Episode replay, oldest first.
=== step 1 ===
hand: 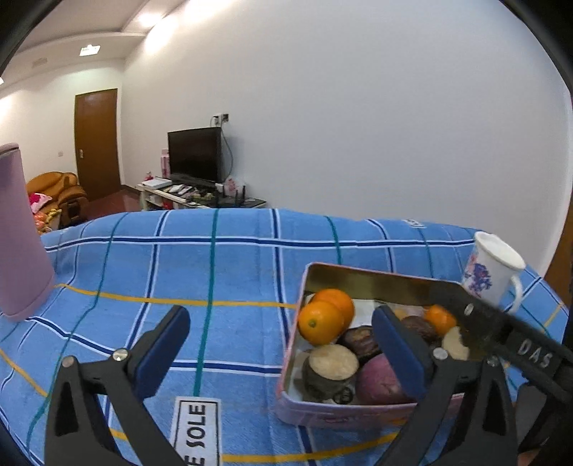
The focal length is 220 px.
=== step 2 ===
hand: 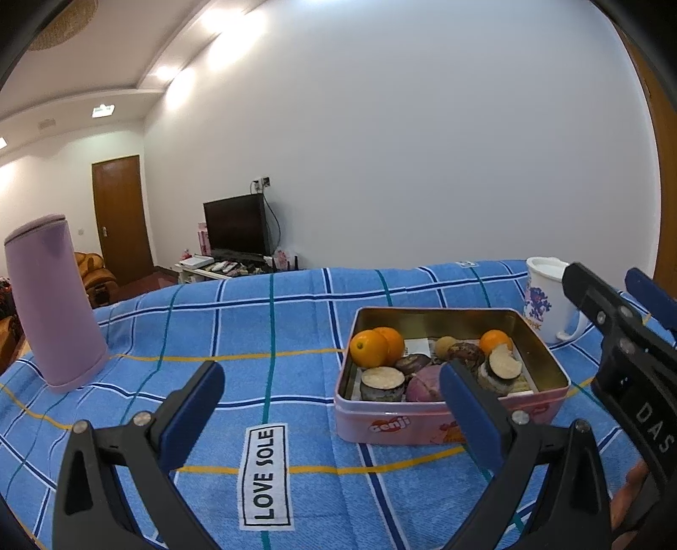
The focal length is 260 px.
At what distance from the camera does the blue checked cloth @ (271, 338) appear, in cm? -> 31 cm.
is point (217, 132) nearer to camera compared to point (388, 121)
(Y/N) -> N.
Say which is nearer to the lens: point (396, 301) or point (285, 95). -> Point (396, 301).
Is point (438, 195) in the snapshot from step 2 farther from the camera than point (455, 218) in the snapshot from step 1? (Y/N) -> Y.
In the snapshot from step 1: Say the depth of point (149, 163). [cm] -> 247 cm.
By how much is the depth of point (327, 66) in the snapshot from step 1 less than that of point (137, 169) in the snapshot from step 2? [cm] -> 210 cm.
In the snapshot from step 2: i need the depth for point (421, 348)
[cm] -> 28 cm.
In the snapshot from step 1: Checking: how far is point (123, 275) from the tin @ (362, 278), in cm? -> 29 cm.
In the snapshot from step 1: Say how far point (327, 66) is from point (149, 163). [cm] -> 257 cm.
